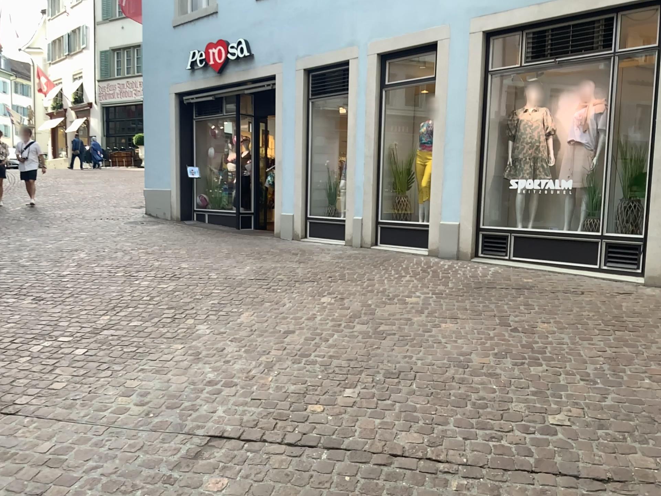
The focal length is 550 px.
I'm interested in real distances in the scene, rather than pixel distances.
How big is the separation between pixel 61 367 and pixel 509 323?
3273 mm

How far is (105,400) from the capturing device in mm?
3231

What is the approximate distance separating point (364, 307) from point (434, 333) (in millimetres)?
837

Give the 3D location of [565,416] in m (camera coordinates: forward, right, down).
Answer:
(2.90, 1.23, 0.88)

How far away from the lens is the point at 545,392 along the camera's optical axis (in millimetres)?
3148

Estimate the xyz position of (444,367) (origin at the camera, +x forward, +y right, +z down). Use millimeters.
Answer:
(3542, 729, 761)

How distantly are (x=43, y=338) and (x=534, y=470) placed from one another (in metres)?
3.65

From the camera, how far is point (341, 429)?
9.27 ft

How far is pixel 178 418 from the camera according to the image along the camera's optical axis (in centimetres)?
299

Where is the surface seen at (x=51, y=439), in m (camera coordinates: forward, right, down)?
(2.84, -1.44, 0.99)

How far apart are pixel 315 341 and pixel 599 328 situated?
6.97ft

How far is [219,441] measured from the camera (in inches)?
108

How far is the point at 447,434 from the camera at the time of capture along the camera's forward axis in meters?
2.76

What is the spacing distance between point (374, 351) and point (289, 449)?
1.31 m

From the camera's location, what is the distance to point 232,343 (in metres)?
4.04

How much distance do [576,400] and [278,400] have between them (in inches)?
65.0

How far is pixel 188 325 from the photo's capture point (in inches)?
175

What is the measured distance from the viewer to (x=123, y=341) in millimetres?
4157
